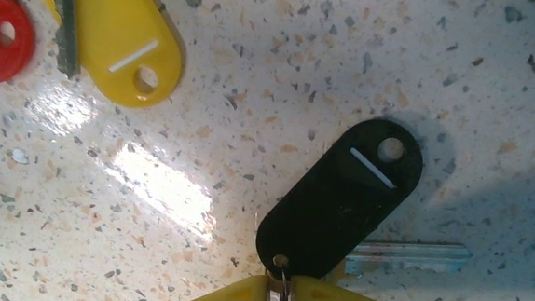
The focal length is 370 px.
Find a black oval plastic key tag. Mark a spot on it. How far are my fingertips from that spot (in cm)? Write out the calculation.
Where the fingertips would meet: at (280, 293), depth ≈ 9.3 cm
Black oval plastic key tag: at (368, 172), depth ≈ 8.6 cm
Ahead = object depth - fingertip depth = 8.6 - 9.3 = -0.7 cm
Right of the fingertips ≈ 2.1 cm
Down from the fingertips ≈ -3.1 cm
Straight-line distance = √(ahead² + right² + down²) = √((-0.7)² + 2.1² + (-3.1)²) = 3.8 cm
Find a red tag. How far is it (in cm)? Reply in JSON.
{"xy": [1, 54], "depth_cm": 8.6}
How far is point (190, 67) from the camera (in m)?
0.087
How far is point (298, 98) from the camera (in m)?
0.087
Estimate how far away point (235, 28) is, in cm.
8.4
